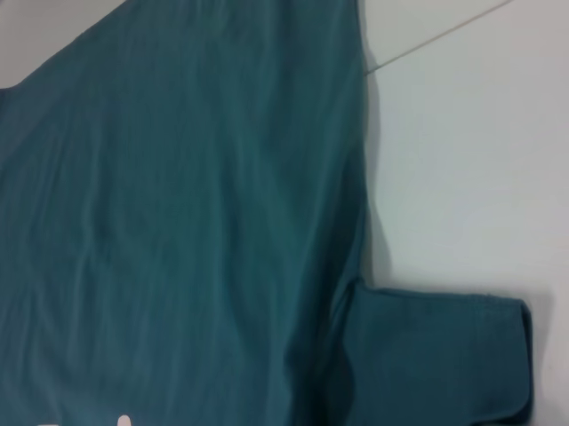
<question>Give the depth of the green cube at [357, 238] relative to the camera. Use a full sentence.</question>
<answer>No green cube in view, so I can't say.</answer>
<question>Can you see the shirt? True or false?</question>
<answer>true</answer>
